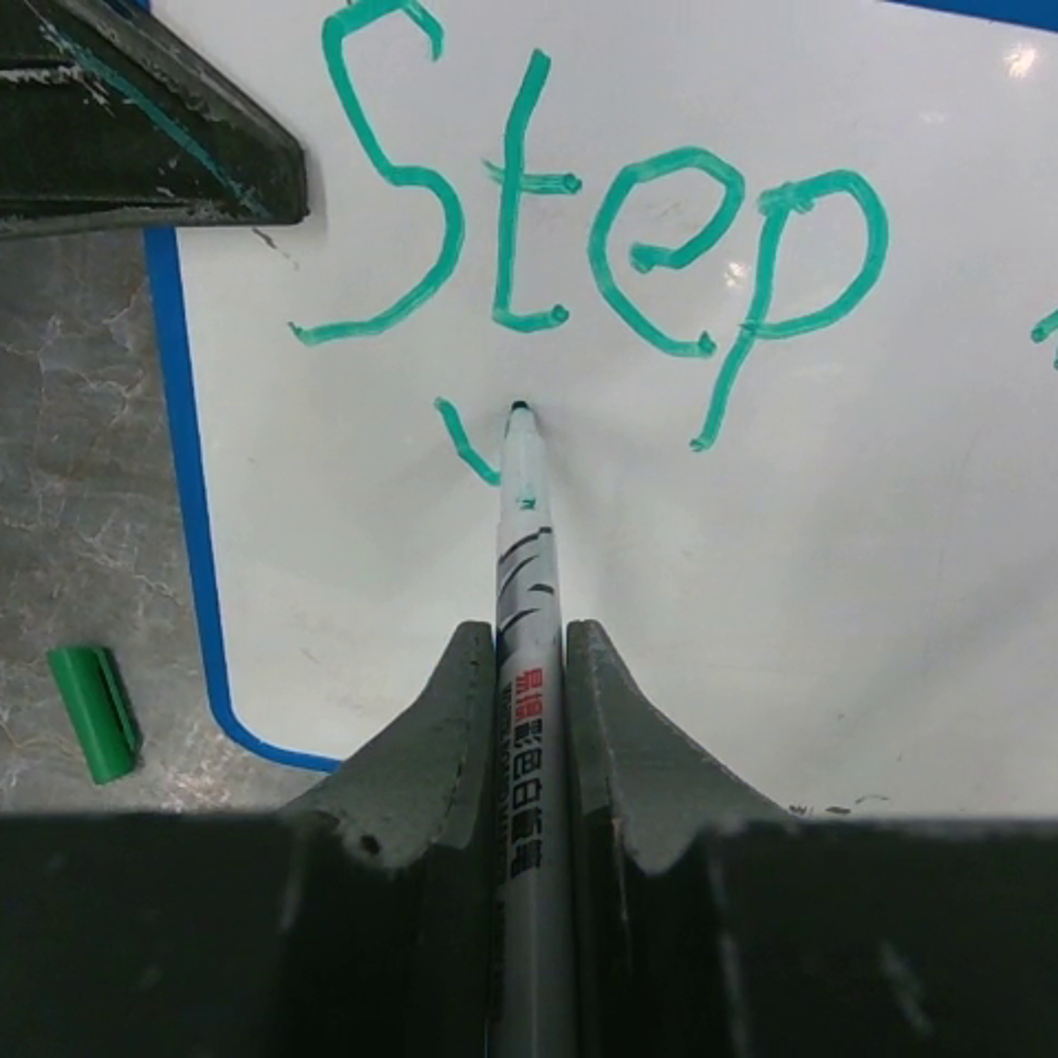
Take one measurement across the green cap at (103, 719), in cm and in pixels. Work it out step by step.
Actual size ≈ 4.1 cm
Edges: (75, 645), (125, 775)
Size in the image = √((125 − 75)² + (775 − 645)²) = 139 px
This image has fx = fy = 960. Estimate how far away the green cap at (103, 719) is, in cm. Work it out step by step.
Distance from the camera = focal length × actual size / size in the image = 960 × 4.1 / 139 = 28.3 cm
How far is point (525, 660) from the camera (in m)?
0.12
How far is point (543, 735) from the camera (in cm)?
9.7
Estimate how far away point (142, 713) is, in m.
0.28
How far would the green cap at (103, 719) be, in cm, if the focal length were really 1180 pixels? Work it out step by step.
Distance from the camera = focal length × actual size / size in the image = 1180 × 4.1 / 139 = 34.8 cm
